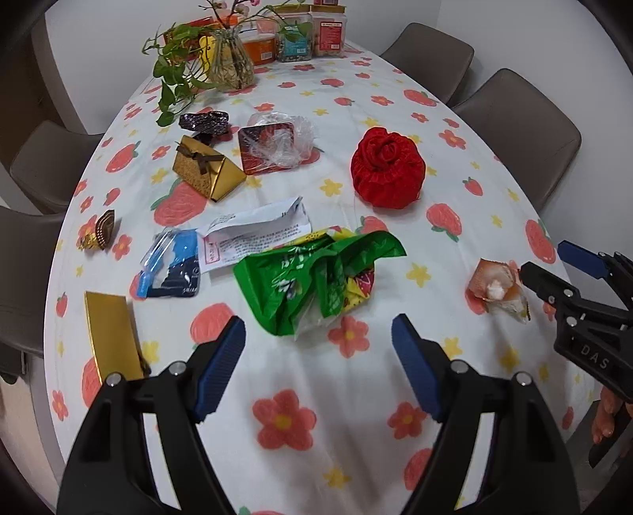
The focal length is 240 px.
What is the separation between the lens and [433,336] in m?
0.194

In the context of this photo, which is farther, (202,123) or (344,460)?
(202,123)

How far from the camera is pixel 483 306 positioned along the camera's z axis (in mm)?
206

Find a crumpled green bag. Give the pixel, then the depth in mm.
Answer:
(316, 273), 134 mm

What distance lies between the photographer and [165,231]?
0.771 feet

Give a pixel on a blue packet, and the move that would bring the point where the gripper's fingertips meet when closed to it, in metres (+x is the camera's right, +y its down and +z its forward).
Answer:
[173, 265], offset (-0.145, -0.026, 0.083)

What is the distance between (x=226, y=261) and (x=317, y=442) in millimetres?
171

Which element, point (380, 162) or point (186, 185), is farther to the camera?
point (186, 185)

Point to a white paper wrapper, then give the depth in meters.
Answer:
(253,237), 0.217 meters

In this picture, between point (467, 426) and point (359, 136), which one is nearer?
point (467, 426)

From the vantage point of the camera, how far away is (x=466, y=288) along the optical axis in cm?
21.5

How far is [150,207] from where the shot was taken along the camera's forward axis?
251mm

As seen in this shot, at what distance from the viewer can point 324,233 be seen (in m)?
0.166

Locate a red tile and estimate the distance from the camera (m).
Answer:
[273,146], 0.251 m

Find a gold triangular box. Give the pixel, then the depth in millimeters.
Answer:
[206, 170], 225 millimeters

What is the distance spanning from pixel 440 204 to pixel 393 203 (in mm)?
82

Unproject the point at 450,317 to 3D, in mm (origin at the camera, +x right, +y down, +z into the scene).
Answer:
(125, 57, 202)

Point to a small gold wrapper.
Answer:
[99, 234]

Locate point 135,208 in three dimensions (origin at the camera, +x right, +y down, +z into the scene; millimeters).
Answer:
(-241, -63, 251)

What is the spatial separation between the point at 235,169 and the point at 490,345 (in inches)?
12.89

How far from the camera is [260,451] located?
0.145 metres

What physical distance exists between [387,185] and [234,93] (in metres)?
0.394

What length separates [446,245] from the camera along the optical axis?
0.237 m
